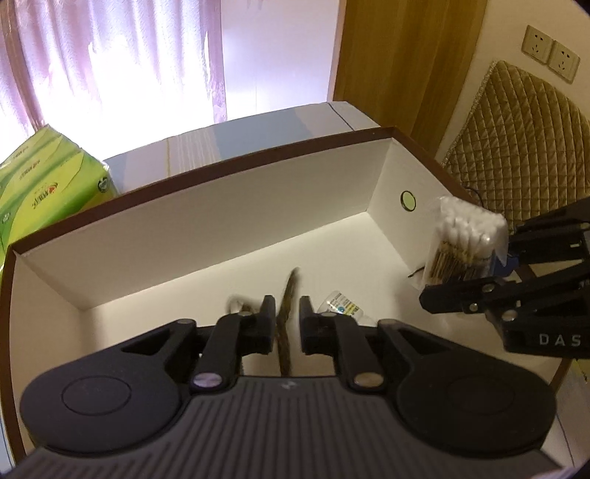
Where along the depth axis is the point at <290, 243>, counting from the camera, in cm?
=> Looks like 28.2 cm.
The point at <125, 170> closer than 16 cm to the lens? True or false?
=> False.
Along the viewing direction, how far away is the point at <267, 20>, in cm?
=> It's roughly 57.8 cm from the lens.
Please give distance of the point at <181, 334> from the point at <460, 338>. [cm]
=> That's roughly 25.3 cm.
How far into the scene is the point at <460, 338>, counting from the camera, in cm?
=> Its depth is about 21.6 cm.
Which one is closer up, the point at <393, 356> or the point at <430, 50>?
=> Closer: the point at <393, 356>
